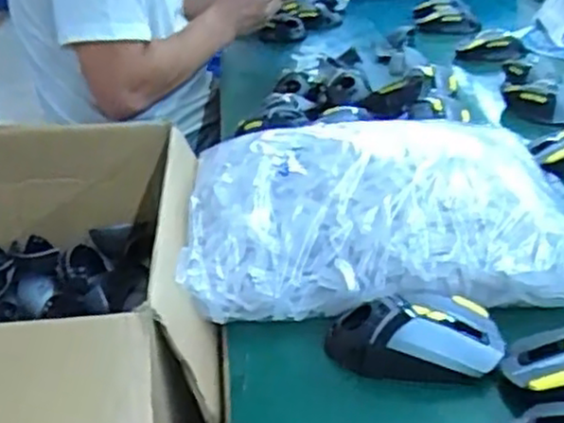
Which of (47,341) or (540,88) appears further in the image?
(540,88)

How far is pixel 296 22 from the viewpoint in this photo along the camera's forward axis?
138.2 cm

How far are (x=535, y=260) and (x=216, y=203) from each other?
25.0 centimetres

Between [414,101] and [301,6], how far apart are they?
0.606 metres

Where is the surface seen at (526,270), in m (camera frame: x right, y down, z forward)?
(0.175, 0.043, 0.523)

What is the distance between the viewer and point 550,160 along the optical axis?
759mm

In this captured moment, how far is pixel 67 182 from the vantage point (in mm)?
754

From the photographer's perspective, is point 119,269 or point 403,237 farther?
point 119,269

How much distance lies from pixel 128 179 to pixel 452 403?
42.0 centimetres

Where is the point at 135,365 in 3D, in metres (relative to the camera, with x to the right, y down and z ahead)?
(-0.086, 0.091, 0.416)

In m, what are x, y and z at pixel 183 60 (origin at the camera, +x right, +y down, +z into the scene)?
(-0.155, -0.234, 1.129)

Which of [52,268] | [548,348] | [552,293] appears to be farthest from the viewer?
[52,268]

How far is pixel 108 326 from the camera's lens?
425 mm

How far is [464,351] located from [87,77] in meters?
0.827

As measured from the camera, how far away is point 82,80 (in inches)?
44.91

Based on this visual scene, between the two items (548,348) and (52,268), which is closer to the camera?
(548,348)

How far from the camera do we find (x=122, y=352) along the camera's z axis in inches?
16.45

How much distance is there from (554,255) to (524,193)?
5.3 centimetres

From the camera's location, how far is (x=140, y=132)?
725mm

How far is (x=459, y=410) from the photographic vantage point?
0.459m

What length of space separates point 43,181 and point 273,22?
0.705 m

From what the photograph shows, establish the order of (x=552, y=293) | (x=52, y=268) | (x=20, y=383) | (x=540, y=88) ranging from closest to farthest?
(x=20, y=383), (x=552, y=293), (x=52, y=268), (x=540, y=88)

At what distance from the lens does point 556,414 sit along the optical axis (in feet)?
1.386
